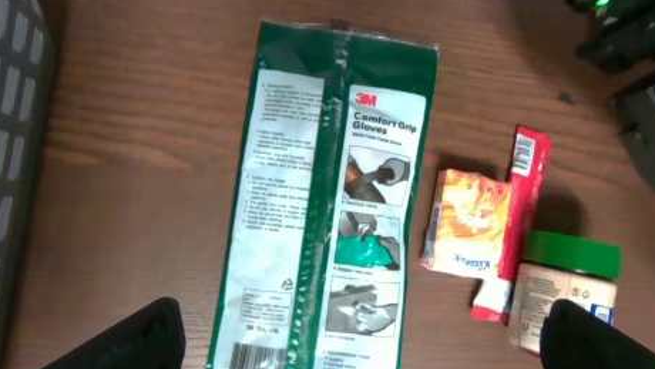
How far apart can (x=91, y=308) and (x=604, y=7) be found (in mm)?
361

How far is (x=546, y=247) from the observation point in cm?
31.6

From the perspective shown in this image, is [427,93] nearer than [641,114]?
No

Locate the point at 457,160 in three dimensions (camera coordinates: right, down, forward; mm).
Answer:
(104, -19, 362)

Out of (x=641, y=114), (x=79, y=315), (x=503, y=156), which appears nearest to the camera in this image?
(x=641, y=114)

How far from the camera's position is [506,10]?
14.72 inches

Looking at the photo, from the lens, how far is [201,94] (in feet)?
1.141

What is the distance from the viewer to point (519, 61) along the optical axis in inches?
14.65

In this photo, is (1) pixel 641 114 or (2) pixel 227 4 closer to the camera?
(1) pixel 641 114

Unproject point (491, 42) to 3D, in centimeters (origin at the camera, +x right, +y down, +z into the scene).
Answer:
(13.7, -11.9, 37.1)

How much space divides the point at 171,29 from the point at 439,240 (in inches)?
9.92

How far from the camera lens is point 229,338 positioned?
330 millimetres

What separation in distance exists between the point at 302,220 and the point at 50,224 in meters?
0.174

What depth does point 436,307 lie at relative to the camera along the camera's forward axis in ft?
1.163

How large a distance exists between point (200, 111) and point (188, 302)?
138 mm

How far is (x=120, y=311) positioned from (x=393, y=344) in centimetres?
19.3

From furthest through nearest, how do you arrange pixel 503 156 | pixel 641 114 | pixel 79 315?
pixel 503 156
pixel 79 315
pixel 641 114

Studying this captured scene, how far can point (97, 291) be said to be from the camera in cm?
33.4

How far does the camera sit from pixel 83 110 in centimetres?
34.0

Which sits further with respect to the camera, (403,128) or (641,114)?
(403,128)

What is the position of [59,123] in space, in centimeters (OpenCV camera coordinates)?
(-18.9, -4.4, 33.8)

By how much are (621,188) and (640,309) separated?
101 millimetres

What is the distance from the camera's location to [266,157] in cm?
33.9
